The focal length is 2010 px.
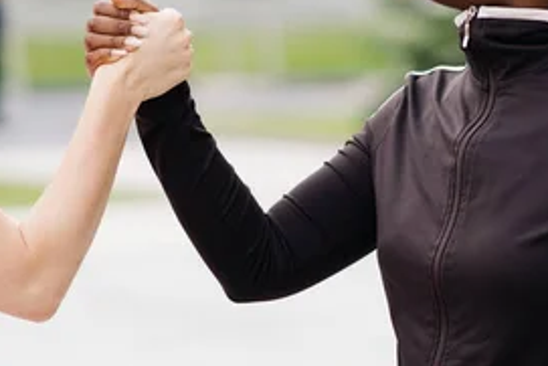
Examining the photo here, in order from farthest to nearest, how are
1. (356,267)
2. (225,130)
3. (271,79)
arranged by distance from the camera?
(271,79)
(225,130)
(356,267)

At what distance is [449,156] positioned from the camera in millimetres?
2346

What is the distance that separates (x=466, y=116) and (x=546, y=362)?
310mm

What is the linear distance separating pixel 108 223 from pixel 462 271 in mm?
9526

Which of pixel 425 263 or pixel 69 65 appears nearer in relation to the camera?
pixel 425 263

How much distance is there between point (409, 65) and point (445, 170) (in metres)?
16.0

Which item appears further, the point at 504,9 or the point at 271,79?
the point at 271,79

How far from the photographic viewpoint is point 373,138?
8.33ft

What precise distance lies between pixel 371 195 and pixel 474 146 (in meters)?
0.30

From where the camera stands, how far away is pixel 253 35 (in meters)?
29.6

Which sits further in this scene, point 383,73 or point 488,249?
point 383,73

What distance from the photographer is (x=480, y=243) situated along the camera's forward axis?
227cm

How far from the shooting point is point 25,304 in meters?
2.26

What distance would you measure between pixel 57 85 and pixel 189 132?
21452mm

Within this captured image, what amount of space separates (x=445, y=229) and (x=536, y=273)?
131 mm

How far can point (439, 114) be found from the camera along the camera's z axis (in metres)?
2.41

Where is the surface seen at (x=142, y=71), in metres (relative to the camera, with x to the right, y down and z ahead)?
(-0.16, -0.13, 2.39)

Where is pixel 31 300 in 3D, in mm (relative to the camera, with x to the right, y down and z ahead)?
(-273, 132, 2262)

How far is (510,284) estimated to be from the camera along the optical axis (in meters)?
2.25

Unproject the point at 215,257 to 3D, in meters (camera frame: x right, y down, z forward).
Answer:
(-0.07, 0.09, 2.54)

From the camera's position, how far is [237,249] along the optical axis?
8.36 ft

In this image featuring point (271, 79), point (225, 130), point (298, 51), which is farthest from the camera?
point (298, 51)

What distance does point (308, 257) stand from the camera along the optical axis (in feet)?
8.50
